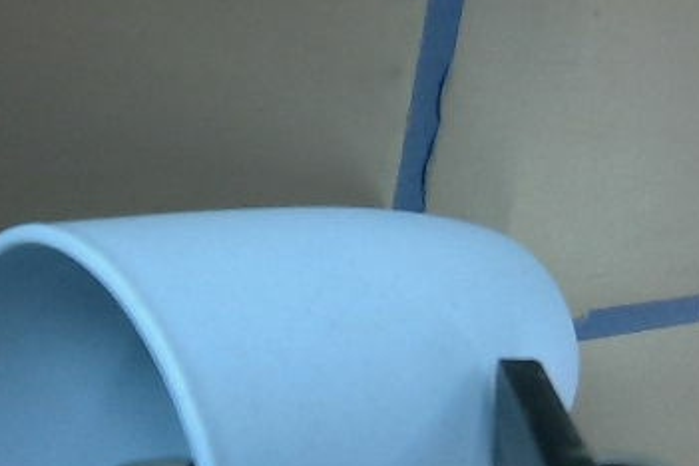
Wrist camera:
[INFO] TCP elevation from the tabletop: 6 centimeters
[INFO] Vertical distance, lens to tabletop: 17 centimeters
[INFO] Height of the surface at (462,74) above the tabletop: 0 centimeters
